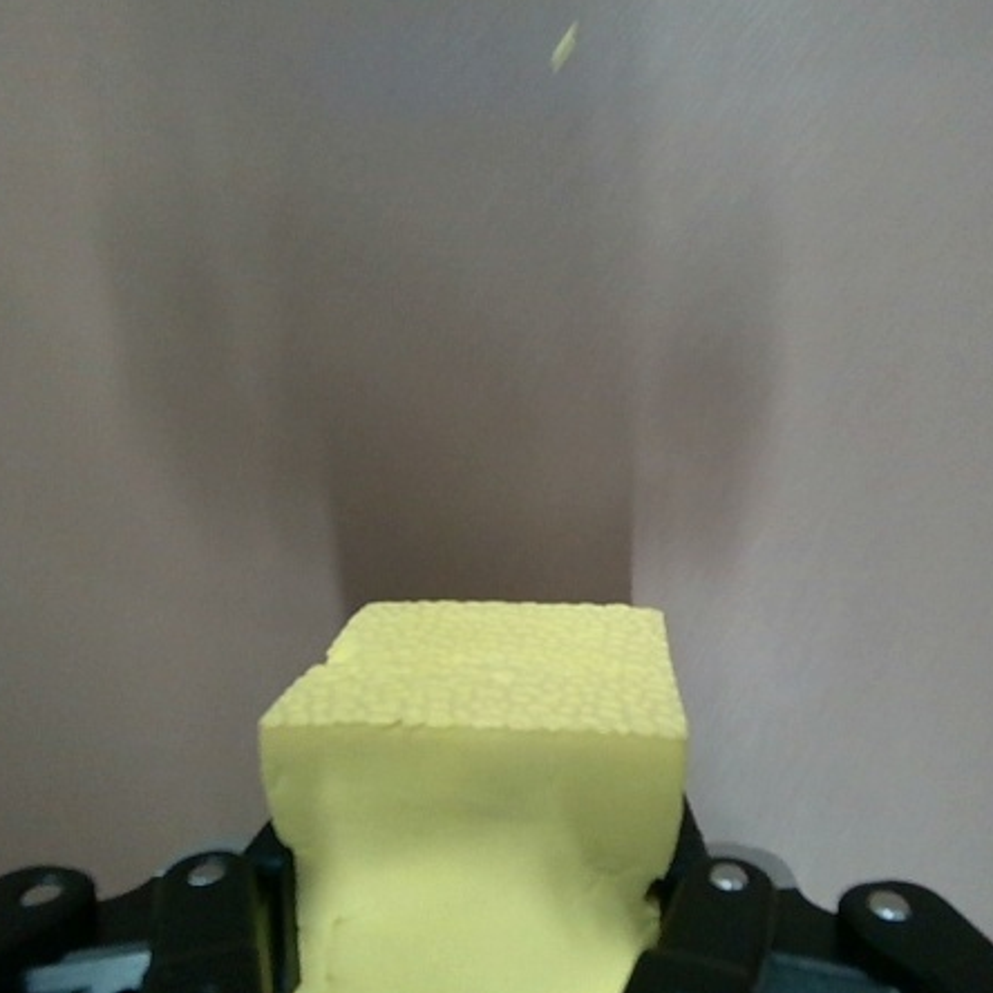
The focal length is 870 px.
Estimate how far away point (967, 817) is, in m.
0.205
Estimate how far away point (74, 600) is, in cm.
21.3
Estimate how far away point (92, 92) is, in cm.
18.8
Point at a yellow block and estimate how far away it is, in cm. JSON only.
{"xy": [477, 763], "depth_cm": 11.3}
